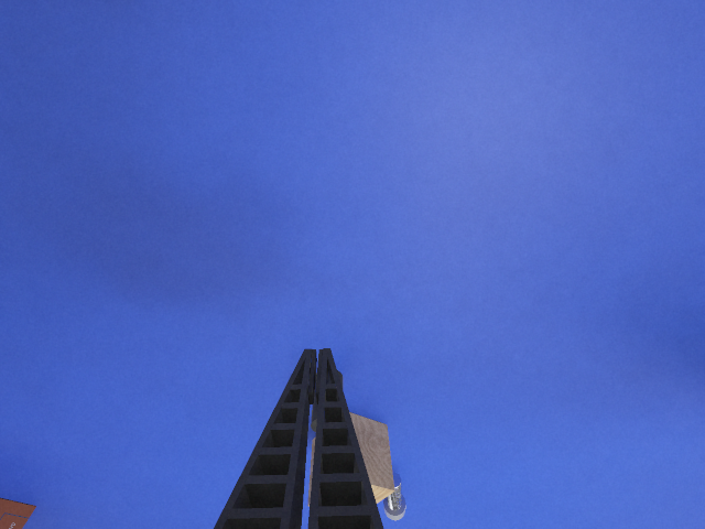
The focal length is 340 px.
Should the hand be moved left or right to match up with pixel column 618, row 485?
Right.
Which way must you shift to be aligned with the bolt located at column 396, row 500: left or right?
Right.
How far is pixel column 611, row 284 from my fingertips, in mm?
151 millimetres.
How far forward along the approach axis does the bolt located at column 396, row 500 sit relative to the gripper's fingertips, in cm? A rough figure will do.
4 centimetres.
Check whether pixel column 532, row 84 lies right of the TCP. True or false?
True.
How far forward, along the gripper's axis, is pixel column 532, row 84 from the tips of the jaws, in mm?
46 millimetres.
